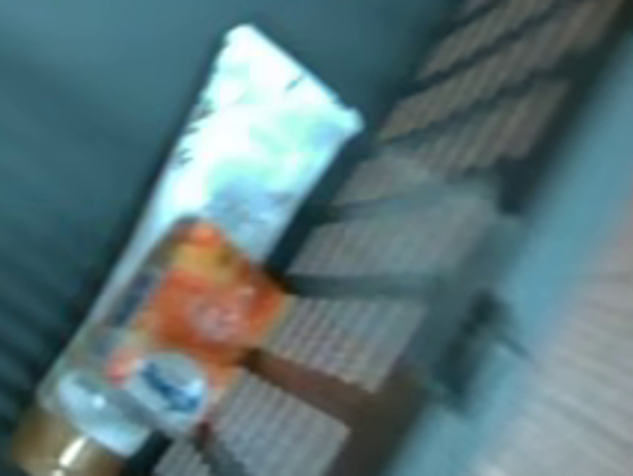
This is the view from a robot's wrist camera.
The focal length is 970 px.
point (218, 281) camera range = 38.8 centimetres
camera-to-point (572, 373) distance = 50.2 centimetres
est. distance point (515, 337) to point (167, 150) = 29.2 centimetres
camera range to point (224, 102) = 42.3 centimetres
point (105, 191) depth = 44.3 centimetres
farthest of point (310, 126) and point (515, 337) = point (310, 126)
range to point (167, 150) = 45.0 centimetres
